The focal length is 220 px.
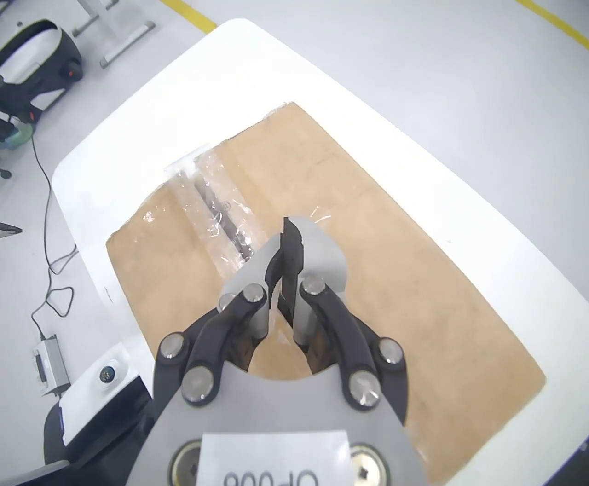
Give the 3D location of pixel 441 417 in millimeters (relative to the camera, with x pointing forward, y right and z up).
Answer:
(137, 103, -126)

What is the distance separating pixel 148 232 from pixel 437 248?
0.825 feet

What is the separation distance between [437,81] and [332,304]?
4.722 feet

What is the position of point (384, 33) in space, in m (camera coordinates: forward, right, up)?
(1.157, 0.524, 1.093)

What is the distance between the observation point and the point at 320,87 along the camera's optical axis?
417mm

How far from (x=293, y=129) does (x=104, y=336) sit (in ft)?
4.294

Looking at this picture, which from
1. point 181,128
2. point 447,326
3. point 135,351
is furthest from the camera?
point 181,128

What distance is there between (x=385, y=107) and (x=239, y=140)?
3.684ft

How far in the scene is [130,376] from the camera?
59.8 cm

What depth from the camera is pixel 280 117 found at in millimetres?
215

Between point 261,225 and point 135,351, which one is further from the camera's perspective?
point 135,351

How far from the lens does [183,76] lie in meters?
0.480

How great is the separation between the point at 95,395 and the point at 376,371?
918mm

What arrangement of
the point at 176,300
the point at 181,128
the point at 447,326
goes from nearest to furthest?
the point at 447,326, the point at 176,300, the point at 181,128

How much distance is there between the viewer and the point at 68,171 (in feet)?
1.544

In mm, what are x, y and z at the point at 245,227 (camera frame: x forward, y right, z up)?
(190, -38, 4)

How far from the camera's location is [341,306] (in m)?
0.078

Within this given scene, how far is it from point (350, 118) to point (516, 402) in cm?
41.5

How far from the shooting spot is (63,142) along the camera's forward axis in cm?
130.6

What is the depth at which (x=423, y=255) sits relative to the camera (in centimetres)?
16.9

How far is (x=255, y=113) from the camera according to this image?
0.425 m

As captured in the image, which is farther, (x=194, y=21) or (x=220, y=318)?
(x=194, y=21)

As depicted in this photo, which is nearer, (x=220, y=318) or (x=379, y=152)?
(x=220, y=318)
